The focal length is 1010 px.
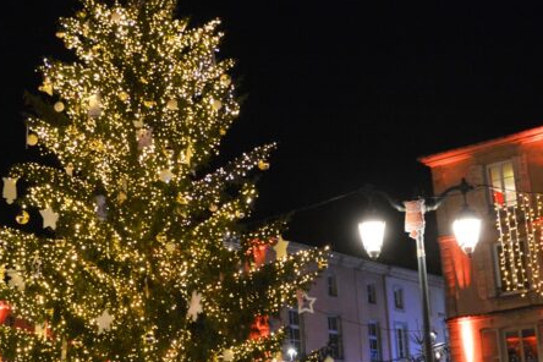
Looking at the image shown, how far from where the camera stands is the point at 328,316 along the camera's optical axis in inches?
2251

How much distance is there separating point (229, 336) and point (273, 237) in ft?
8.70

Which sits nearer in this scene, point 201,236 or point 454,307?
point 201,236

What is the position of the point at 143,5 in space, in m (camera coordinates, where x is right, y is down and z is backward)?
(-2.68, -3.67, -21.12)

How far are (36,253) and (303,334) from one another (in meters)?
37.2

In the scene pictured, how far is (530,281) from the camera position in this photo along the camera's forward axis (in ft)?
134

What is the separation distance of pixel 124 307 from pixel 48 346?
1.66m

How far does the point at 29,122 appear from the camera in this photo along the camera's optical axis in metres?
20.6

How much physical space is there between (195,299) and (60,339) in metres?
2.62

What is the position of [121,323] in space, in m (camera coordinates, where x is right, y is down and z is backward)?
(-2.72, 2.59, -18.22)

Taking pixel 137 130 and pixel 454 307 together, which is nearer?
pixel 137 130

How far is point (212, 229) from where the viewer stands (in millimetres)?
19314

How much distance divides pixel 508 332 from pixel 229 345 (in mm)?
25708

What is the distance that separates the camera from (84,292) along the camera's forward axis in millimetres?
18535

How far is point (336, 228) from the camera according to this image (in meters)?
62.6

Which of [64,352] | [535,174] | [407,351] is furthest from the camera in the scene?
[407,351]

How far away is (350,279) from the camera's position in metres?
59.2

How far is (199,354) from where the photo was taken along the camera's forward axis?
1840 centimetres

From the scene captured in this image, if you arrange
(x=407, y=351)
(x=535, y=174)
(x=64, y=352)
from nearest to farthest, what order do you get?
(x=64, y=352) < (x=535, y=174) < (x=407, y=351)

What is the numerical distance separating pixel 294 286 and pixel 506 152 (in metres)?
25.0

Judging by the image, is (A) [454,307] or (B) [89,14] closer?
(B) [89,14]

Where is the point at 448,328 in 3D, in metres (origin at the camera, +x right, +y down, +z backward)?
(7.50, 6.29, -43.78)

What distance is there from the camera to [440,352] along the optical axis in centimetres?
4520
